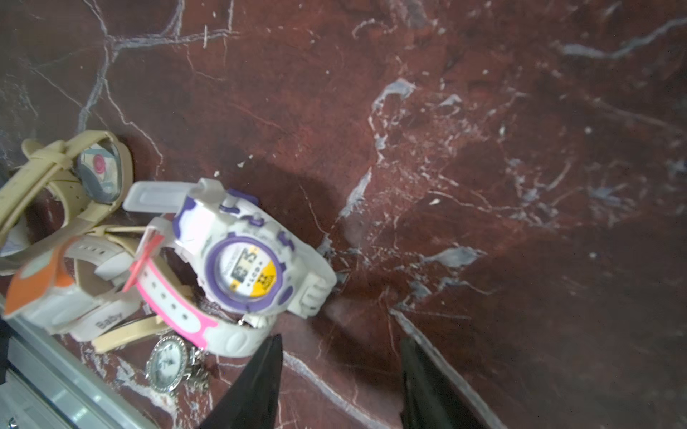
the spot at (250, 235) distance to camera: 7.8 centimeters
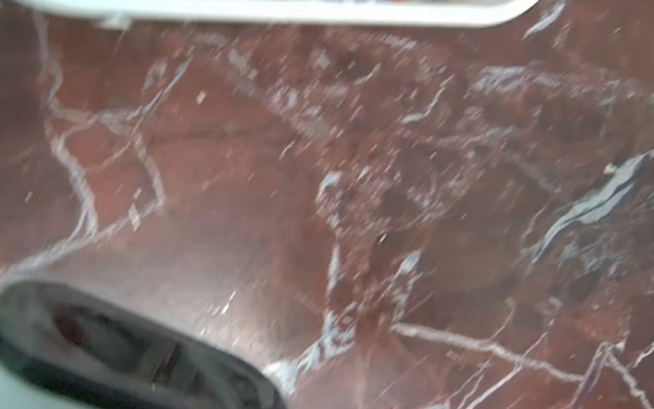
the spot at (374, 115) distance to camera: 26.9 centimeters
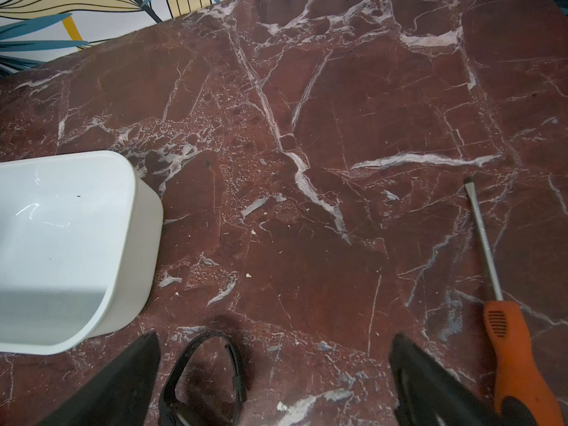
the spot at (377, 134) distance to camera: 25.9 centimeters
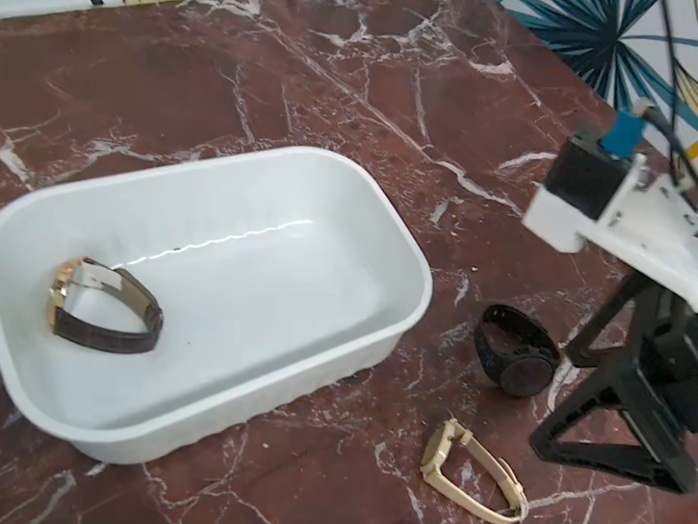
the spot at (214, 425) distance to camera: 32.1 centimeters
